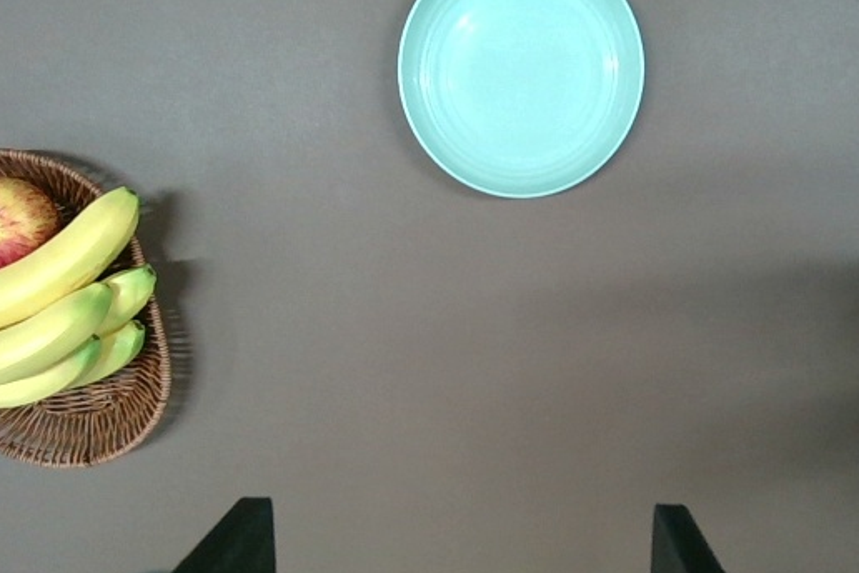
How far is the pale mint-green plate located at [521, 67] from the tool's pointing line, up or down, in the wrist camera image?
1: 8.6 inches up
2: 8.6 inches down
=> 1
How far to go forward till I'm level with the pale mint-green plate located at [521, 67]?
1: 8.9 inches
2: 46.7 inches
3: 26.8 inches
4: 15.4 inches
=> 4
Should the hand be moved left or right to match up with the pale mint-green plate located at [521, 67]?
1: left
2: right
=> 2
